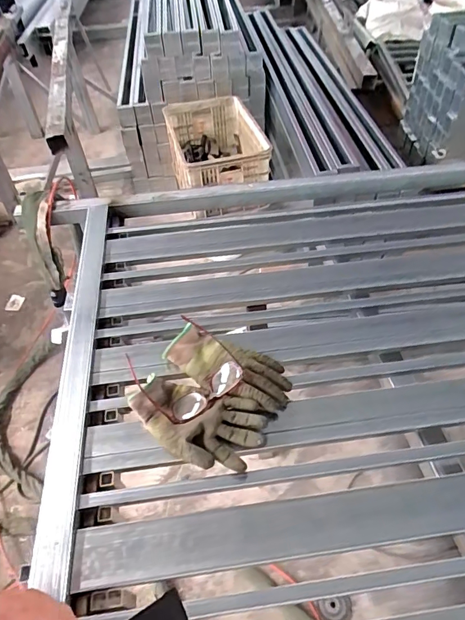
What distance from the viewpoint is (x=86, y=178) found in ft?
7.588

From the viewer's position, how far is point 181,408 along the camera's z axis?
747 mm

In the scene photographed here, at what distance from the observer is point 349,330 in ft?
2.843

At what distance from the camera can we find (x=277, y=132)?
2.373 m

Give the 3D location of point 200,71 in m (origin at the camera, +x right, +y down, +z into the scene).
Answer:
(-0.147, -1.103, 2.005)

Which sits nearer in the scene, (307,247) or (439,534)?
(439,534)

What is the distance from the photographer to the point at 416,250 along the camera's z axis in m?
1.007

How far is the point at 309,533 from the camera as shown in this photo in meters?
0.623

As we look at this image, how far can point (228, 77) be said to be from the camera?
2.076 metres

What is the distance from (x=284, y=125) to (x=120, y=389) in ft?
6.614

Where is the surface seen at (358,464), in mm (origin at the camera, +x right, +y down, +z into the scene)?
(197, 242, 678)

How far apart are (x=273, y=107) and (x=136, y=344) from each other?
1.816 meters

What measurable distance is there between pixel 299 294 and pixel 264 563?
19.96 inches

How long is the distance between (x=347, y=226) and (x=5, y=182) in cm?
195.9

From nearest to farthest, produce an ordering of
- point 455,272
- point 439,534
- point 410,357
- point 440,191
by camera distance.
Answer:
point 439,534 < point 410,357 < point 455,272 < point 440,191

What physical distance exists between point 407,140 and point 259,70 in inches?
41.57

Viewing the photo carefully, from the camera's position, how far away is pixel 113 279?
3.211 feet

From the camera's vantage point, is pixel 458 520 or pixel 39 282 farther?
pixel 39 282

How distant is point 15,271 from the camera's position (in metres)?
2.190

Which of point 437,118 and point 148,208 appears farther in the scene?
point 437,118

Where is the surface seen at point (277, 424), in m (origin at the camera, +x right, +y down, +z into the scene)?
(0.077, 0.197, 0.747)

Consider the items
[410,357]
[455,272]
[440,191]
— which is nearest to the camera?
[410,357]

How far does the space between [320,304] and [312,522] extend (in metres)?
0.430
